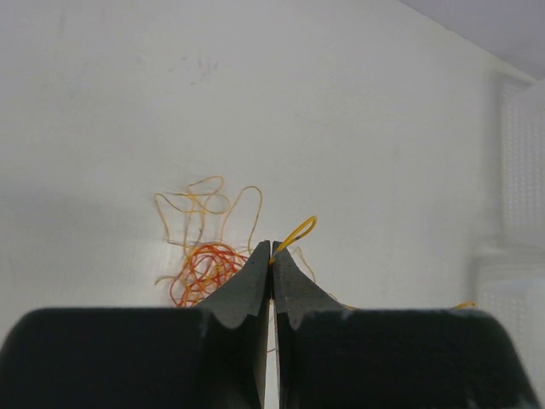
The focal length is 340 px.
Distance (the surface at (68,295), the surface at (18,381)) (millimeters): 368
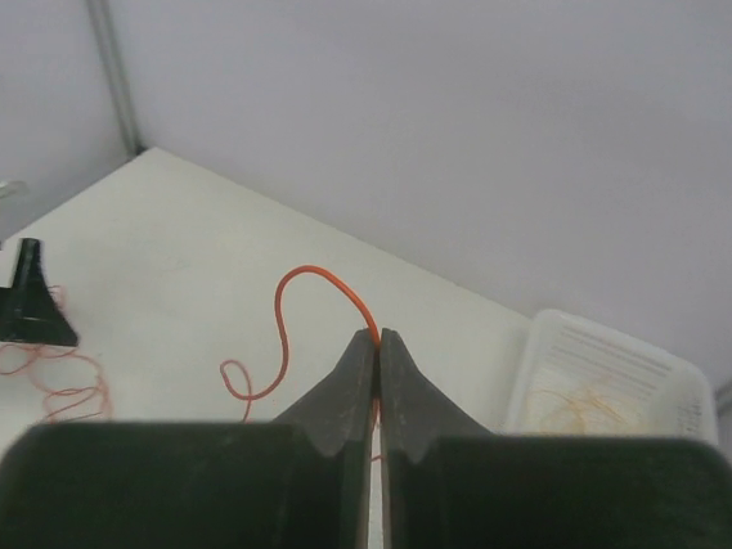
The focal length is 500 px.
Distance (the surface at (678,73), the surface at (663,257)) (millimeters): 253
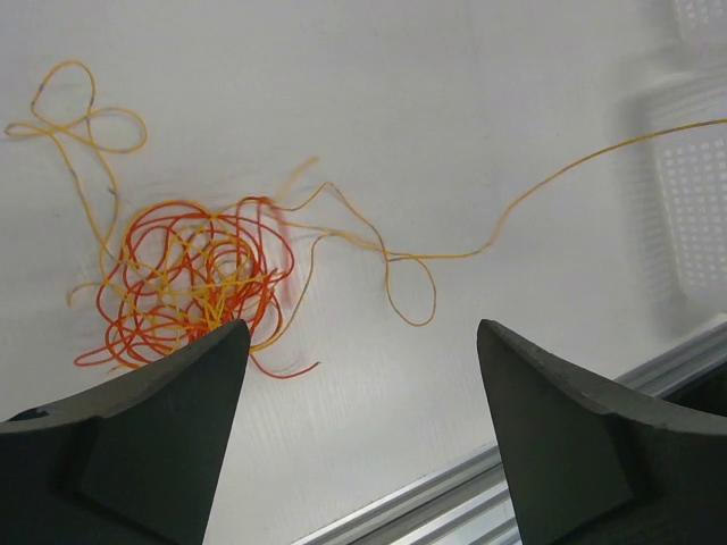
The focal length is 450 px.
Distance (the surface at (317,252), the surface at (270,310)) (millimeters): 54
